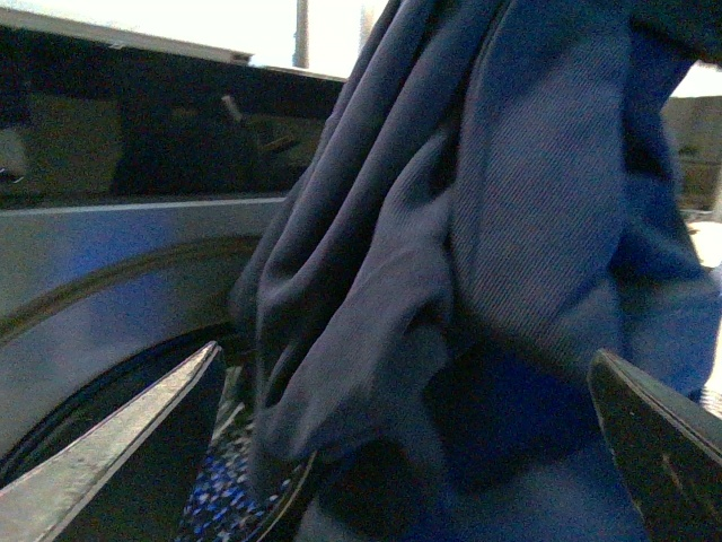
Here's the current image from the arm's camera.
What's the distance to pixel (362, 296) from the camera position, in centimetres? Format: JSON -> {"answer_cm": 13.7}
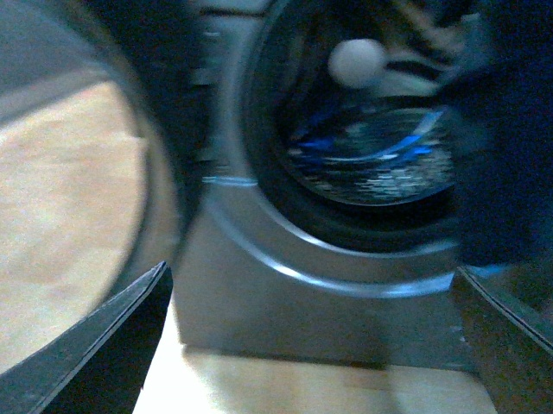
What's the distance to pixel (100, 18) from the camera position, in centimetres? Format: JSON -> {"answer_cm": 22.1}
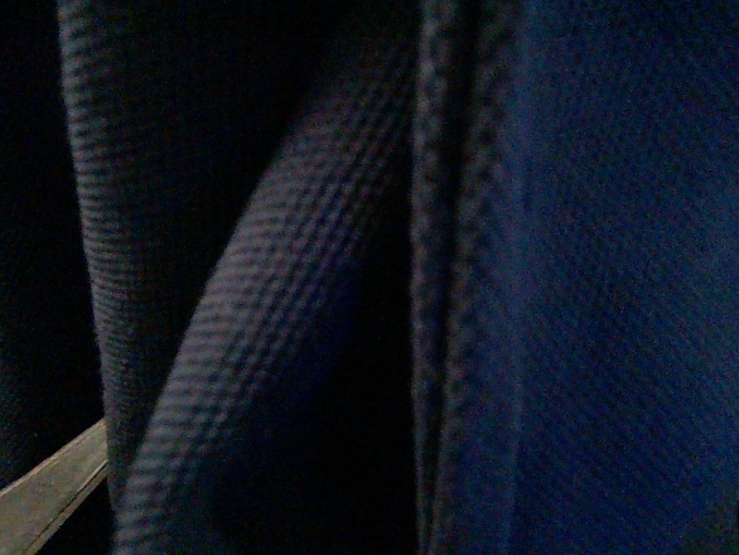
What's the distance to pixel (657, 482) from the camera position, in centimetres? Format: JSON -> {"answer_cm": 6.4}
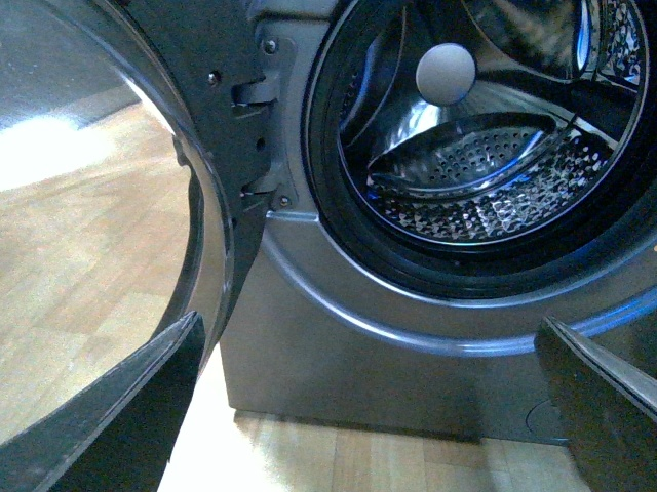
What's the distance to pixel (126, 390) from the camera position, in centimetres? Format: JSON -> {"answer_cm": 7.1}
